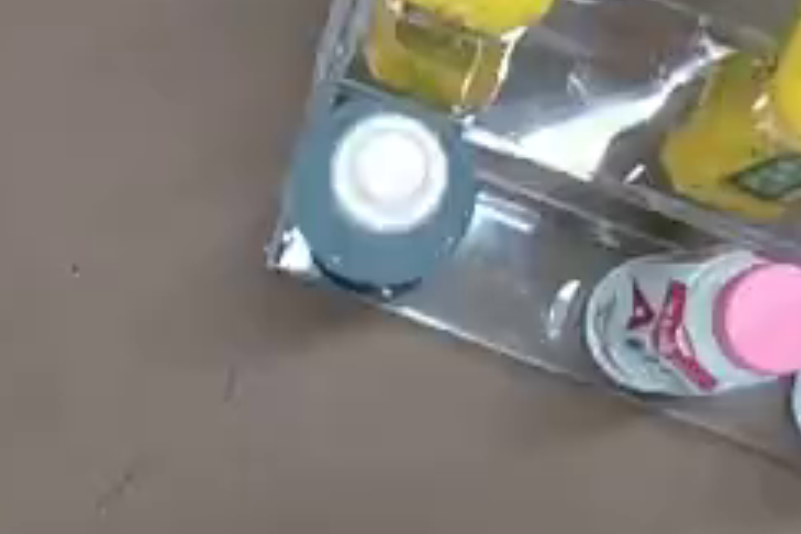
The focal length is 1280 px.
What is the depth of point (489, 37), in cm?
42.3
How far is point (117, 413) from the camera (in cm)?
66.3
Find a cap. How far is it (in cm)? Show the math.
Pixel: (779, 304)
Opposite edges: (776, 265), (776, 374)
Span in pixels = 374 − 265 = 109 px
Real span ≈ 3.8 cm
Depth = focal length × real span ÷ span in pixels = 1280 × 3.8 ÷ 109 = 44.6 cm
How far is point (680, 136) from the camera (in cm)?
52.0
